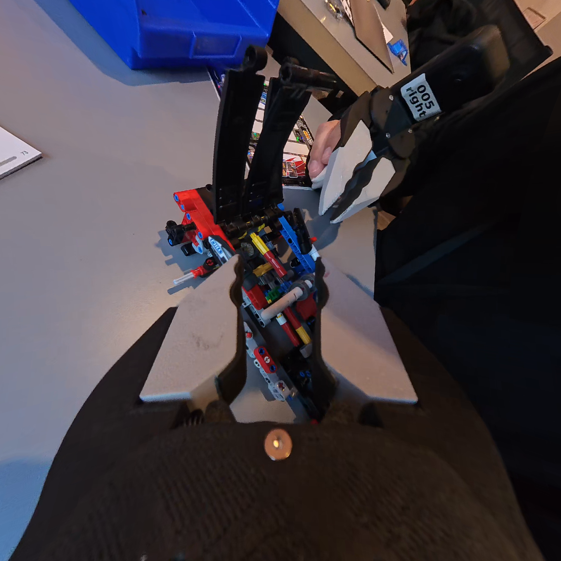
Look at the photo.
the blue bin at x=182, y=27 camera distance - 23 cm.
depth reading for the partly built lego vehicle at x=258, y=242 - 19 cm.
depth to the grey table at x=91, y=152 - 19 cm.
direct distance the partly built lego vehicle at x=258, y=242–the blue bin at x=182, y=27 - 23 cm.
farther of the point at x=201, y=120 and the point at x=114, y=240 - The point at x=201, y=120.
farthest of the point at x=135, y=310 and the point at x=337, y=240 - The point at x=337, y=240.
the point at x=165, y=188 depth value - 22 cm.
